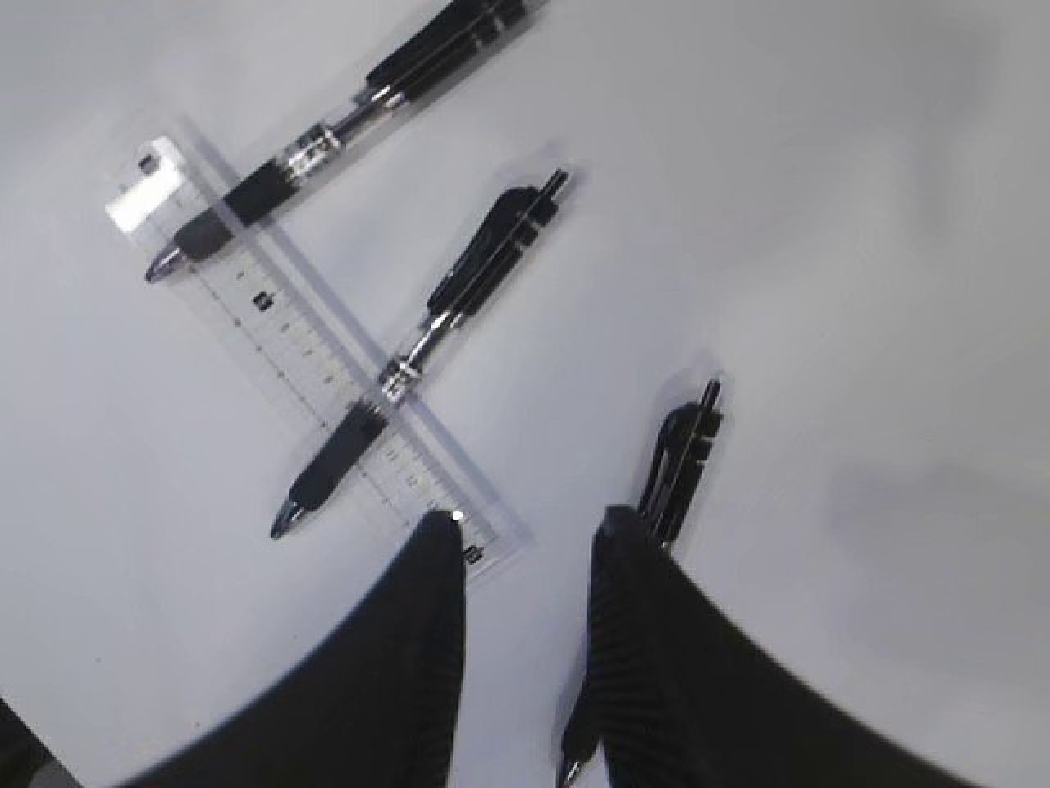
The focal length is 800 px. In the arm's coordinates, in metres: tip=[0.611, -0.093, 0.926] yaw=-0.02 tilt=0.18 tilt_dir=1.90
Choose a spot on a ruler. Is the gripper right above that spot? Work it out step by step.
Ruler: at (320, 345)
Going straight down, the gripper lands at: (538, 334)
Offset right in the image ≈ -0.067 m
Offset up in the image ≈ -0.002 m
Image right, in the arm's axes = (cos(yaw), sin(yaw)) = (cos(-0.02), sin(-0.02)) = (1.000, -0.020)
Image up, in the arm's axes = (-sin(yaw), cos(yaw)) = (0.020, 1.000)
Move = offset right × image right + offset up × image up = -0.067 × (1.000, -0.020) + (-0.002) × (0.020, 1.000) = (-0.067, -0.001) m
New position = tip + move = (0.611, -0.093) + (-0.067, -0.001) = (0.544, -0.094) m
Length of the move = √((-0.067)² + (-0.001)²) = 0.067 m
Lined up (within 0.02 m)? 0.067 ≥ 0.02, so no
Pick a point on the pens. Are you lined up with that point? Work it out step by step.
Pens: at (478, 279)
Going straight down, the gripper lands at: (538, 334)
Offset right in the image ≈ -0.018 m
Offset up in the image ≈ 0.019 m
Image right, in the arm's axes = (cos(yaw), sin(yaw)) = (cos(-0.02), sin(-0.02)) = (1.000, -0.020)
Image up, in the arm's axes = (-sin(yaw), cos(yaw)) = (0.020, 1.000)
Move = offset right × image right + offset up × image up = -0.018 × (1.000, -0.020) + 0.019 × (0.020, 1.000) = (-0.018, 0.019) m
New position = tip + move = (0.611, -0.093) + (-0.018, 0.019) = (0.593, -0.074) m
Length of the move = √((-0.018)² + 0.019²) = 0.026 m
Lined up (within 0.02 m)? 0.026 ≥ 0.02, so no
